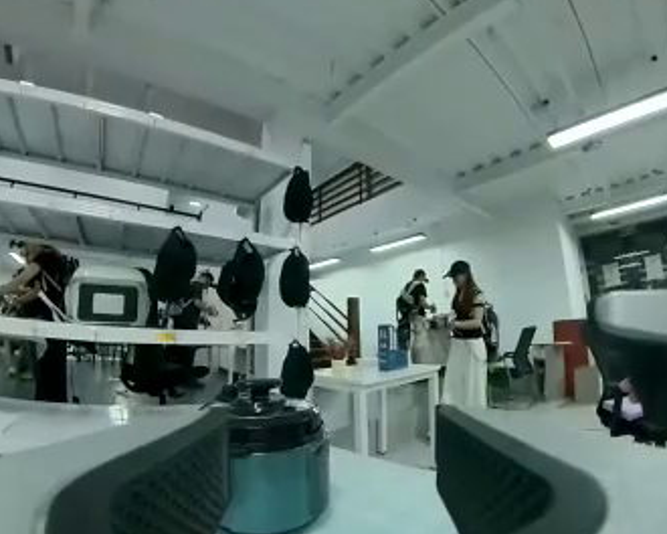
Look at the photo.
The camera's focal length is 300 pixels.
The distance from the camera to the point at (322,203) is 5.935 m.
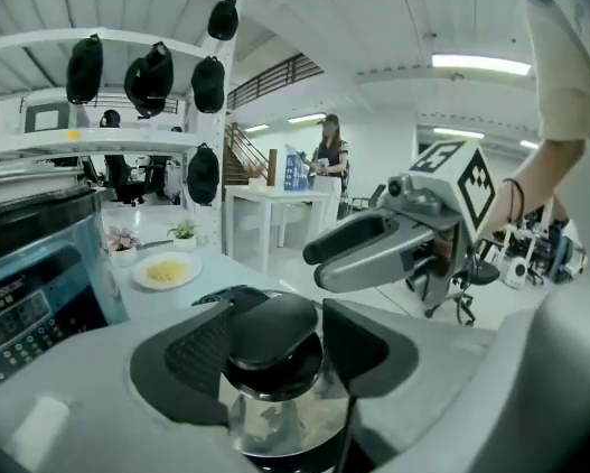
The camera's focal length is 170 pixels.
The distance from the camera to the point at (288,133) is 4.480 m.
